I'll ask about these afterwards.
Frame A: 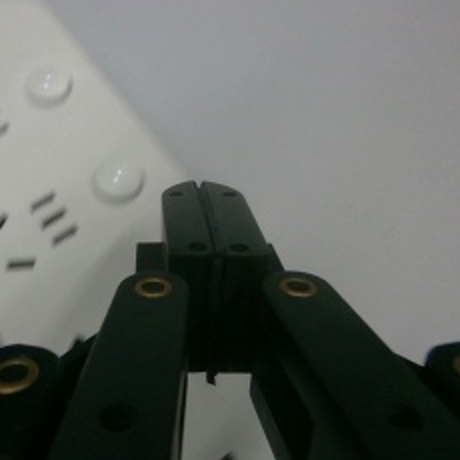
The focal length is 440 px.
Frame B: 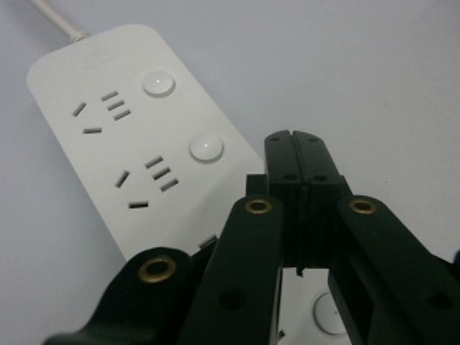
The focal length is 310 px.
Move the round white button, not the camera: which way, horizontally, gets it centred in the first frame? right
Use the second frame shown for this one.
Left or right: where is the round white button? left
